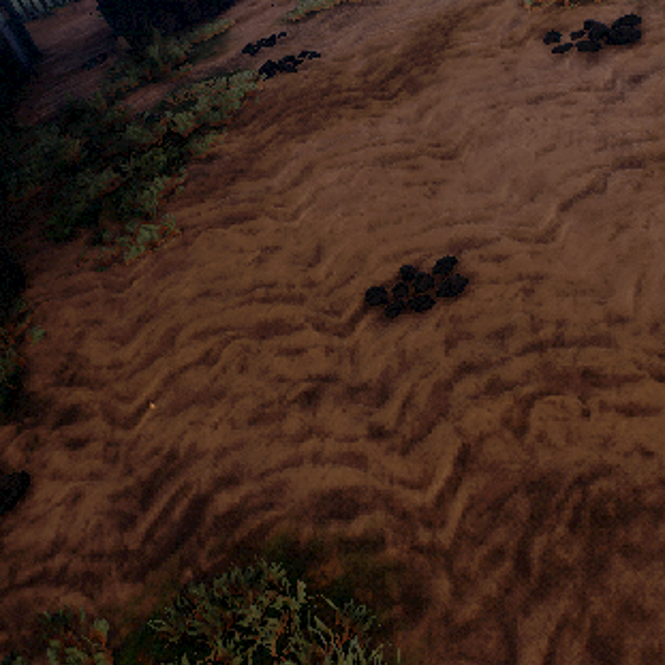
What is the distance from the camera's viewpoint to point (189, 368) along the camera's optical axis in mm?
4468

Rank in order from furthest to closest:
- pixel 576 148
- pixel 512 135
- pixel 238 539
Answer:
pixel 512 135, pixel 576 148, pixel 238 539

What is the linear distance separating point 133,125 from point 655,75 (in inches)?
224

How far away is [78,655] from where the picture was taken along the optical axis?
10.7 feet

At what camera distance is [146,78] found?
370 inches

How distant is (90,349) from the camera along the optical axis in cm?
487

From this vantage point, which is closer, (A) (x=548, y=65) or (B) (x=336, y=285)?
(B) (x=336, y=285)

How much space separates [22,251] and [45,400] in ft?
8.04

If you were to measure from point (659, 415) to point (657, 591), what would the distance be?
0.78 m

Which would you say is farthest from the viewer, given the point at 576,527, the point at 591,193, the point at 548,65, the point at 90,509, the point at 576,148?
the point at 548,65

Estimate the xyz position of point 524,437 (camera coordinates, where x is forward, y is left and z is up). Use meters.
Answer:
(3.37, -0.90, -0.46)

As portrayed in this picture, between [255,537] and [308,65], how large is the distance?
19.5ft

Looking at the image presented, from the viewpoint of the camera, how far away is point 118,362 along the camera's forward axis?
185 inches

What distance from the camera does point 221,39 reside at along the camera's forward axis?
9880 mm

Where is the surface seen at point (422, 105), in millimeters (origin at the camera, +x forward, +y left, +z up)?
(6127, -844, 2135)

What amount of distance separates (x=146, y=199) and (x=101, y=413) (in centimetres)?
255

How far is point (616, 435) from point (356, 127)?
153 inches

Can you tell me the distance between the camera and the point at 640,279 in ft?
12.6

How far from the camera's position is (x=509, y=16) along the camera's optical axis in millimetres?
6991

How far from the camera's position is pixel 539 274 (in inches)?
162

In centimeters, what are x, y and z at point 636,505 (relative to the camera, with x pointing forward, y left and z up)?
(299, -124, -67)

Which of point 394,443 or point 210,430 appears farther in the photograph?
point 210,430

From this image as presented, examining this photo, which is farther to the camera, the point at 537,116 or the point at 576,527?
the point at 537,116
